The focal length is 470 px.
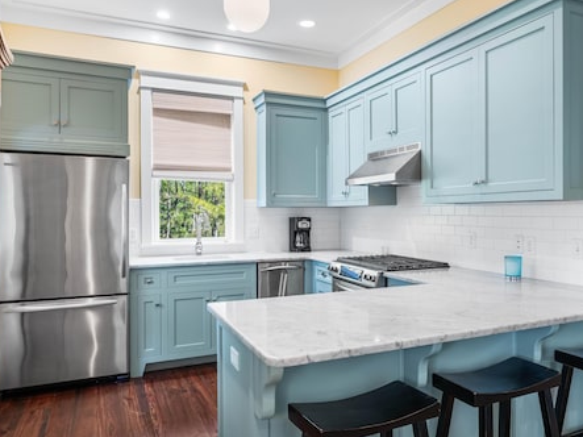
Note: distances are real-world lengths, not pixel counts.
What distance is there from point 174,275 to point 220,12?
2.31 m

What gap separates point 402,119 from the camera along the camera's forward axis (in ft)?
11.6

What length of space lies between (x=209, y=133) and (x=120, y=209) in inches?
55.4

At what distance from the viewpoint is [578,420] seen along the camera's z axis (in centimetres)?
229

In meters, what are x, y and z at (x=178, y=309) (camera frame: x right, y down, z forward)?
(-0.93, 0.76, 4.00)

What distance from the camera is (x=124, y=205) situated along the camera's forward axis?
12.2 feet

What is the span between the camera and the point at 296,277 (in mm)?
4404

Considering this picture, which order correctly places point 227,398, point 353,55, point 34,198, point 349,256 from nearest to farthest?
point 227,398, point 34,198, point 349,256, point 353,55

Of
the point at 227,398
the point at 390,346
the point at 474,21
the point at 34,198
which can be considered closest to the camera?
the point at 390,346

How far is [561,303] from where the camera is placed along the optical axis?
210 cm

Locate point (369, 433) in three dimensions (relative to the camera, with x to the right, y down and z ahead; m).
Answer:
(0.24, 0.65, 1.42)

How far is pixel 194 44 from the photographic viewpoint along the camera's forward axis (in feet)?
15.3

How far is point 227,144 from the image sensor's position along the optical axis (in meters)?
4.84

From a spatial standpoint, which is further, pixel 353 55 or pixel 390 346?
pixel 353 55

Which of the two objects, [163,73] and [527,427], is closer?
[527,427]

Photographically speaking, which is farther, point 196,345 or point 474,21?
point 196,345

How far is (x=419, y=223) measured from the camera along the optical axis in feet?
12.9

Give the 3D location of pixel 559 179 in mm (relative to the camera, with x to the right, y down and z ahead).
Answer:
(1348, -195, 2264)

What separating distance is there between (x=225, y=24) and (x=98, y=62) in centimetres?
125

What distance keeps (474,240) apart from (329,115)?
2.07 m

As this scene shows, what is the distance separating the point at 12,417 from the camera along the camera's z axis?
10.5 feet

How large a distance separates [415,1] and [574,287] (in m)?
2.63

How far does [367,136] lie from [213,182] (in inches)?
66.1
